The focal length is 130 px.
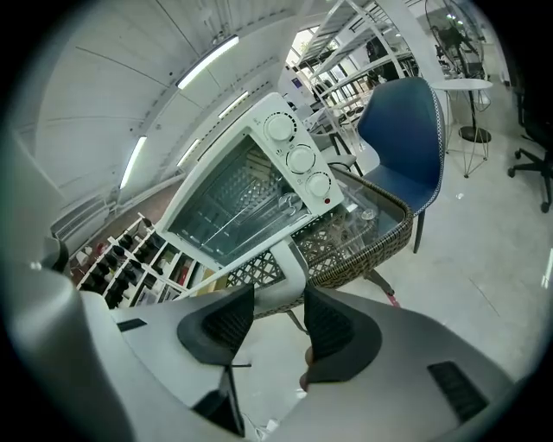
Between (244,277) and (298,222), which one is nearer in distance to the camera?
(298,222)

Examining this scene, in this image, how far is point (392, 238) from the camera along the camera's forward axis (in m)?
0.170

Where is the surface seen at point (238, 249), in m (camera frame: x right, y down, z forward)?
(-0.130, 0.090, 0.407)

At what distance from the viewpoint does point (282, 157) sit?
21.0cm

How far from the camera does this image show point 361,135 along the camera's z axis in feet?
1.718

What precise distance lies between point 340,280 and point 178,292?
121.87 inches

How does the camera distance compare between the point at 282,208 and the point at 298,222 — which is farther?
the point at 282,208

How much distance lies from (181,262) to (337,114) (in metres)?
5.520

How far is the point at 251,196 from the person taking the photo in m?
0.505

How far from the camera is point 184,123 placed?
102.90 inches

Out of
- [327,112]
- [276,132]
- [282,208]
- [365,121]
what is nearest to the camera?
[276,132]

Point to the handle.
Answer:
(293, 272)

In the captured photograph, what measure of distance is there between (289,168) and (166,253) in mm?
3593

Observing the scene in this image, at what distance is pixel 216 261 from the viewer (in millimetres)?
376

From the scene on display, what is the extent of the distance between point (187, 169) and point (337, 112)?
18.795 ft

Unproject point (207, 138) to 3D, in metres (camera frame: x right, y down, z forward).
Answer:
(-2.742, -3.201, 4.153)

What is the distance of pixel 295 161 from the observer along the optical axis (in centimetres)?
20.6

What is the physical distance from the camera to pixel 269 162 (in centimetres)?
33.6
